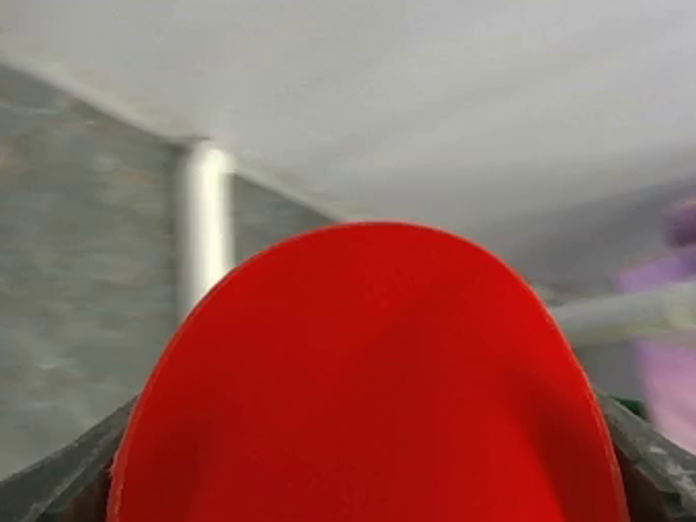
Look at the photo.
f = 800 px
Please report the distance between the lens and point (140, 101). Report lengths in millimeters. Leave out the unit. Answer: 593
Give me the difference in range between point (292, 183) and point (633, 492), the first being farther. Report lengths in millimeters. Leave out the unit. Answer: 599
In this picture, how far from the camera is point (333, 290) in millimeters? Leave out the unit. Answer: 112
Which is further off, point (228, 140) or point (448, 360)? Answer: point (228, 140)
Is the gap between the camera and point (387, 514) smaller than 54 mm? Return a boolean. Answer: False
